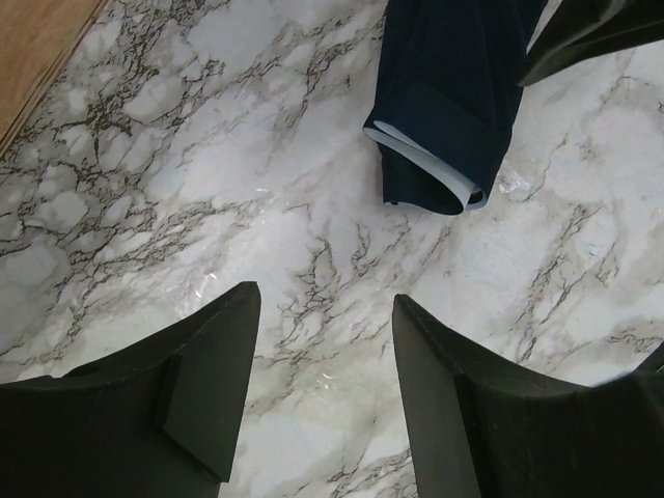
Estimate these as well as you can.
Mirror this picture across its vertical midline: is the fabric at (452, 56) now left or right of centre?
left

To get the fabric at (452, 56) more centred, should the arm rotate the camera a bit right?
yes

